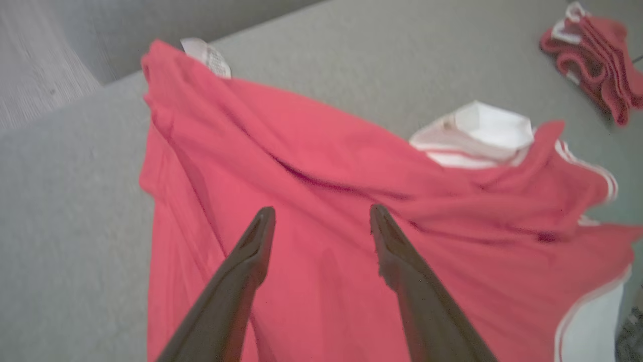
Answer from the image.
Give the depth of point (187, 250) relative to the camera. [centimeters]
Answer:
15.4 cm
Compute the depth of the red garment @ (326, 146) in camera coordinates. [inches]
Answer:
6.9 in
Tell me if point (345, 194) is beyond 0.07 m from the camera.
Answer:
yep
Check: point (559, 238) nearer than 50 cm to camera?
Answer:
yep
